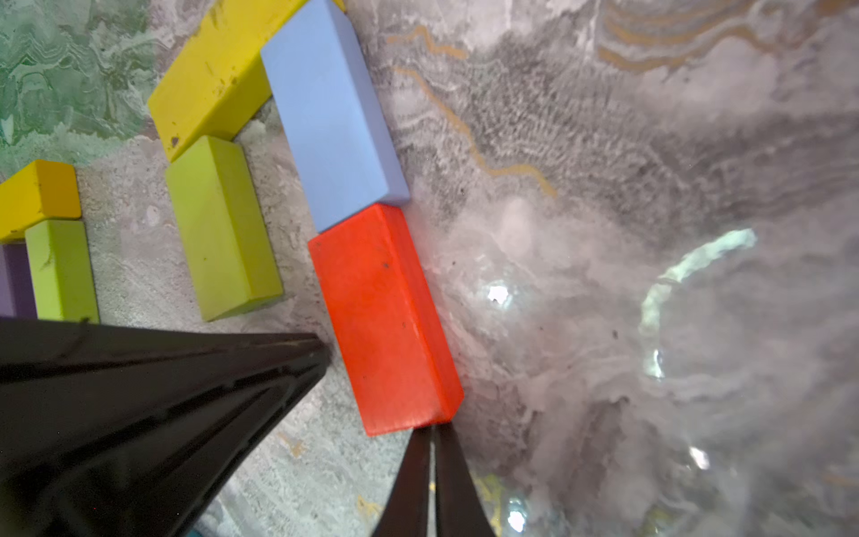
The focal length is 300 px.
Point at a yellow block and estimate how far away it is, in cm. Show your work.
Pixel: (213, 90)
Edge pixels: (185, 45), (266, 99)
Size in the image = sqrt((266 - 185)^2 + (99 - 45)^2) = 97 px
Real size: about 3.4 cm
Distance from the camera = focal length * real size / size in the image = 300 * 3.4 / 97 = 10.5 cm
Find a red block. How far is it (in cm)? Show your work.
Pixel: (398, 359)
Edge pixels: (336, 336), (434, 305)
Size in the image = sqrt((434 - 336)^2 + (336 - 305)^2) = 103 px
Real size: about 3.1 cm
Distance from the camera = focal length * real size / size in the image = 300 * 3.1 / 103 = 9.0 cm
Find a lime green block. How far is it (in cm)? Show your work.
Pixel: (216, 206)
Edge pixels: (180, 236), (260, 214)
Size in the image = sqrt((260 - 180)^2 + (236 - 214)^2) = 83 px
Real size: about 3.3 cm
Distance from the camera = focal length * real size / size in the image = 300 * 3.3 / 83 = 11.9 cm
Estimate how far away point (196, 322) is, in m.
0.144
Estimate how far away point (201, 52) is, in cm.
11.0
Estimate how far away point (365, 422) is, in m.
0.091
